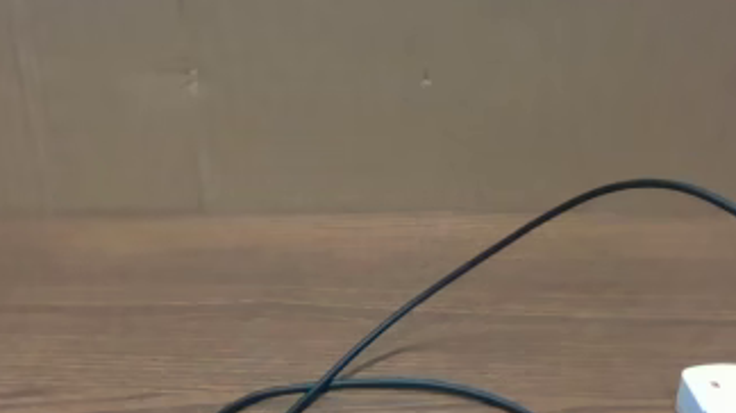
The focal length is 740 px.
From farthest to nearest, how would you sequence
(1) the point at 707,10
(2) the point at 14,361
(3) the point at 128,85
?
(3) the point at 128,85 → (1) the point at 707,10 → (2) the point at 14,361

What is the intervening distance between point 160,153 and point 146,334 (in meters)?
0.211

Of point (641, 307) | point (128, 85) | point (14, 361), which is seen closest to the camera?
point (14, 361)

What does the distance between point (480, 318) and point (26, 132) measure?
426mm

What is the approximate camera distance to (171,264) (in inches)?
22.08

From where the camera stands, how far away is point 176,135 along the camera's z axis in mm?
626

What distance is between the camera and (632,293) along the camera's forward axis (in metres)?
0.499

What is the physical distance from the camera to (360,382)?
1.364 feet

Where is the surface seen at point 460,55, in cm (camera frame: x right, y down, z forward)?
(7.1, -11.8, 58.6)

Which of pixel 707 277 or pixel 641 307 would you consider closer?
pixel 641 307

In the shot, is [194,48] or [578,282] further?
[194,48]

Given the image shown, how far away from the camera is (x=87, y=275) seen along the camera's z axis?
21.45 inches

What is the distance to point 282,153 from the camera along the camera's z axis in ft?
2.053

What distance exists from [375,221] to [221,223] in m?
0.132

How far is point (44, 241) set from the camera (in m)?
0.602

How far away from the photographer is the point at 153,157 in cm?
63.5

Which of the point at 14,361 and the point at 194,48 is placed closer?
the point at 14,361

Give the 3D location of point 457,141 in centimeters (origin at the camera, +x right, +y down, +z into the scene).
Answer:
(7.3, -5.3, 61.2)

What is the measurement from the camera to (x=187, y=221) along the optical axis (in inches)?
24.90

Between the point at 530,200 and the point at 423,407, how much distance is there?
0.277 m

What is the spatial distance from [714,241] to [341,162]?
11.68 inches

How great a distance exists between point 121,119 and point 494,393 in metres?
0.398

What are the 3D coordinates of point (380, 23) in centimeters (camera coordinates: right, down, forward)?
(0.9, -14.2, 58.1)
